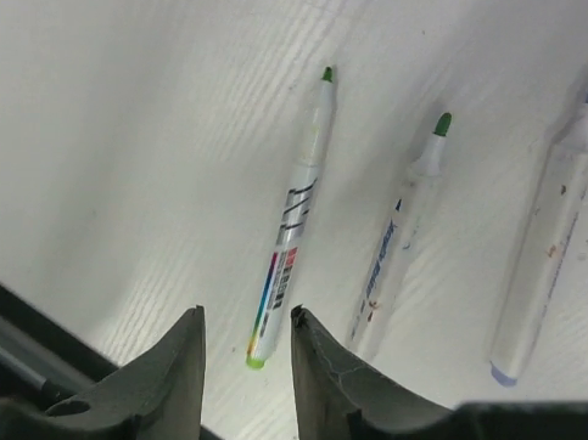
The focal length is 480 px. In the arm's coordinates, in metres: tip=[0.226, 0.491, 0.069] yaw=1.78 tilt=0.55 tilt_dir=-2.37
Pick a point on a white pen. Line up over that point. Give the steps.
White pen: at (307, 168)
Spot straight below the gripper: (287, 252)
Error right in the image ≈ 0.006 m
Error up in the image ≈ 0.034 m
Image right, in the arm's axes = (cos(yaw), sin(yaw)) = (cos(1.78), sin(1.78)) = (-0.208, 0.978)
Image up, in the arm's axes = (-sin(yaw), cos(yaw)) = (-0.978, -0.208)
Move = error right × image right + error up × image up = 0.006 × (-0.208, 0.978) + 0.034 × (-0.978, -0.208) = (-0.035, -0.001) m
Goal = tip + move = (0.226, 0.491) + (-0.035, -0.001) = (0.191, 0.490) m
Distance to move = √((-0.035)² + (-0.001)²) = 0.035 m
Lined up before moving (within 0.02 m)? 0.035 ≥ 0.02, so no
